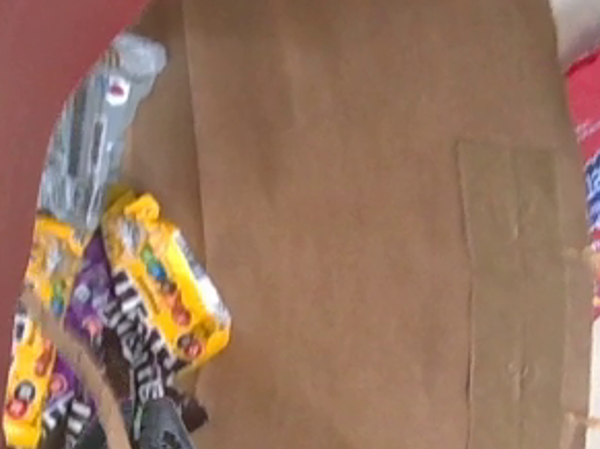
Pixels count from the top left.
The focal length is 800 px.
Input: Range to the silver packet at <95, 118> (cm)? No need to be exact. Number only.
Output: 42
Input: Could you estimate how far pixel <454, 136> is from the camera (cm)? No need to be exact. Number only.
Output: 33
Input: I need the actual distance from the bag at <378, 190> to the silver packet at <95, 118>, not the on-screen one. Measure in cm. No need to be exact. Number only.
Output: 16
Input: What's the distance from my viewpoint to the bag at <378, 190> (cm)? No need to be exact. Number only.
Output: 37
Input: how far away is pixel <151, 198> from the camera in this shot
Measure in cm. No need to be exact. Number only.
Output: 43
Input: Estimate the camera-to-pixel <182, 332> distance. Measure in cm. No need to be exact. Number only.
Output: 44
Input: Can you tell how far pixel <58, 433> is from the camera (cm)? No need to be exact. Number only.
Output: 42
